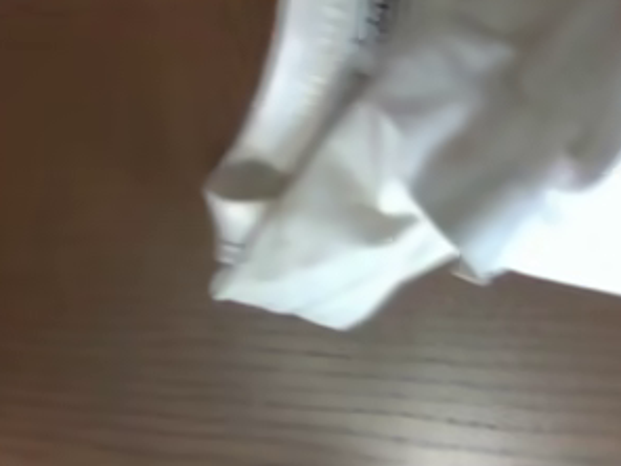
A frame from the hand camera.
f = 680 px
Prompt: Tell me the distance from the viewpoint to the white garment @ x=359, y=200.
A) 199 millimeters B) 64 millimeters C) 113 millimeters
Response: A

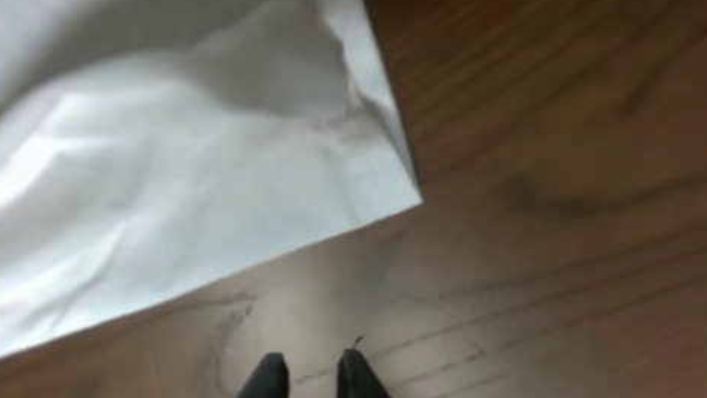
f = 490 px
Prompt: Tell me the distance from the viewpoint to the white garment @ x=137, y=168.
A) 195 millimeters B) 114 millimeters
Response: A

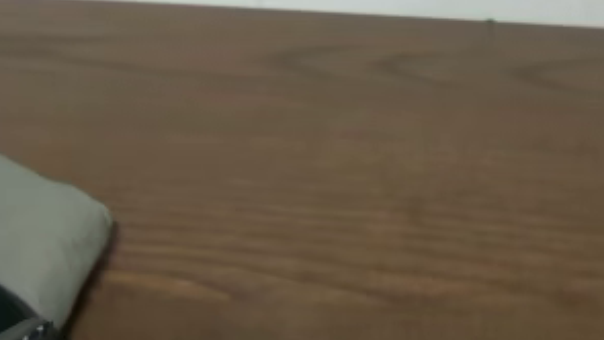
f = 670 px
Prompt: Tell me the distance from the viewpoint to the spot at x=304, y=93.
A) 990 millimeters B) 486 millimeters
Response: B

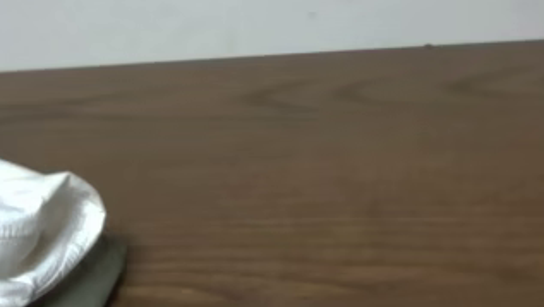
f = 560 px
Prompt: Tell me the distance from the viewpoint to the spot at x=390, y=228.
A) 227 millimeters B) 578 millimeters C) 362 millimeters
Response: C

